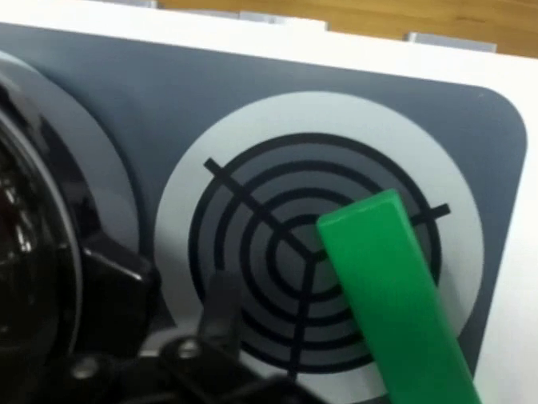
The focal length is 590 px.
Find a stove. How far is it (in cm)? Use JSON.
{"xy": [157, 78], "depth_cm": 20.4}
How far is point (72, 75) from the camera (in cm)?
20.6
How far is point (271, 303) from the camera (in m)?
0.220
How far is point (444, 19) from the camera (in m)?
0.670
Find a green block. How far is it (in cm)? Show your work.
Location: (398, 307)
Opposite edges: (363, 335), (440, 303)
Apparent size = sqrt((440 - 363)^2 + (335 - 303)^2) = 83 px
True size: about 2.8 cm
Depth = focal length * true size / apparent size = 590 * 2.8 / 83 = 19.9 cm
